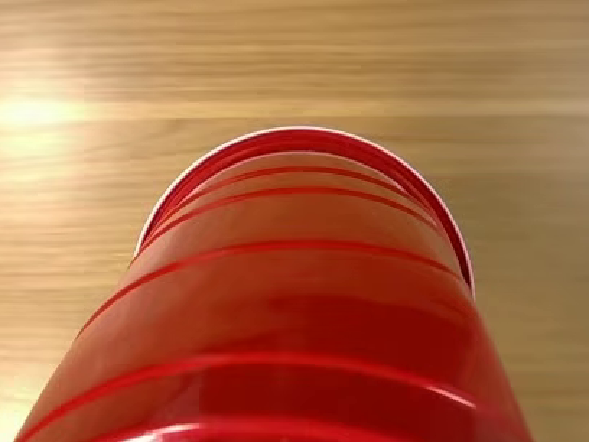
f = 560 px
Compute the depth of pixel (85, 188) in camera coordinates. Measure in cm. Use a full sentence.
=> From where the picture was taken, pixel (85, 188) is about 31.0 centimeters away.
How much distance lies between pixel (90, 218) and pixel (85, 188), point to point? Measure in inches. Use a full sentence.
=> distance from pixel (90, 218) to pixel (85, 188) is roughly 0.7 inches
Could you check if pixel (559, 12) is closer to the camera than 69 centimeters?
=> Yes
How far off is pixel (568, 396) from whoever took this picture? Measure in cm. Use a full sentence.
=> Seen from the camera, pixel (568, 396) lies at a depth of 29.3 centimeters.
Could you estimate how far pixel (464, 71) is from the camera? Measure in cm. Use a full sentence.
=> Pixel (464, 71) appears at a camera distance of 32.7 centimeters.
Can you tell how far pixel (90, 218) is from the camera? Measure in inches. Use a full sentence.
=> The range from the camera to pixel (90, 218) is 12.1 inches.
